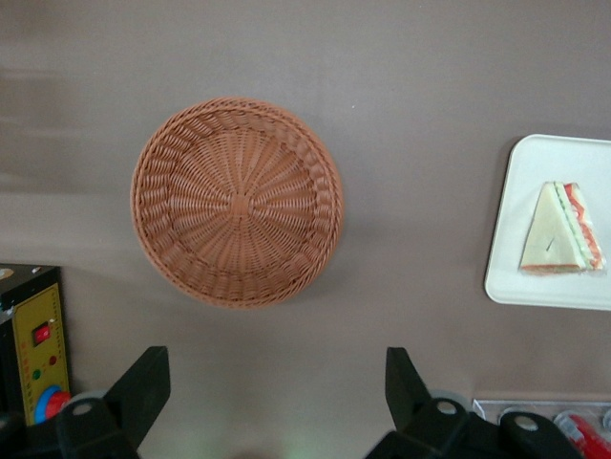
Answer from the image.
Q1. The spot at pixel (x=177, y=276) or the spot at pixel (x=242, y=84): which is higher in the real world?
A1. It's the spot at pixel (x=177, y=276).

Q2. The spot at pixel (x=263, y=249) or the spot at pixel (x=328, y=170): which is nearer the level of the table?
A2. It's the spot at pixel (x=263, y=249).

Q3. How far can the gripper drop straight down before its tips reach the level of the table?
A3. I'd estimate 41.3 centimeters.

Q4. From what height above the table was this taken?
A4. It's 56.0 centimeters up.

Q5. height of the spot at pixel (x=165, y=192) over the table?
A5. It's 1.7 centimeters up.

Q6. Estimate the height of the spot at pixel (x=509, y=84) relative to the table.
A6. Its height is 0.0 centimeters.

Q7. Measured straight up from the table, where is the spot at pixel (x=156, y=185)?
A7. Its height is 3.2 centimeters.

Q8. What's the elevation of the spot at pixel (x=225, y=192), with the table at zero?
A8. Its height is 1.7 centimeters.

